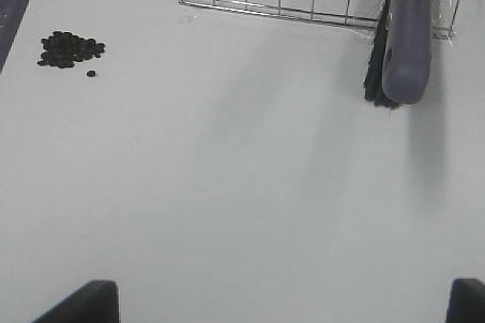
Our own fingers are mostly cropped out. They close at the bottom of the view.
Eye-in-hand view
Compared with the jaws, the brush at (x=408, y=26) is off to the right.
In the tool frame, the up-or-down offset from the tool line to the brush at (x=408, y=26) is 4.1 cm up.
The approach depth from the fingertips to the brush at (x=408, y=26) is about 25.0 cm.
